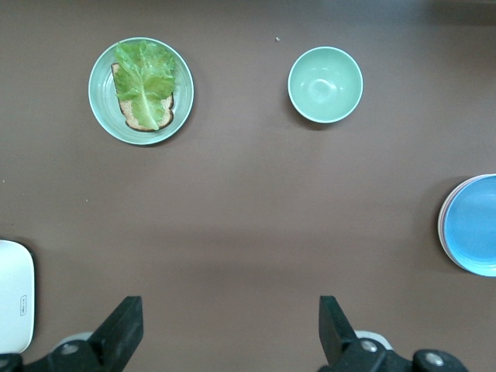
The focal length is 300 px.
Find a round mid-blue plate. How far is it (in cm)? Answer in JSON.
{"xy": [469, 220], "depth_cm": 59.2}
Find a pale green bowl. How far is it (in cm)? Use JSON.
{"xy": [326, 80], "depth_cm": 57.0}
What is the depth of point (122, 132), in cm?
57.8
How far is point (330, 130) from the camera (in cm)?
59.0
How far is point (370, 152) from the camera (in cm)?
59.3
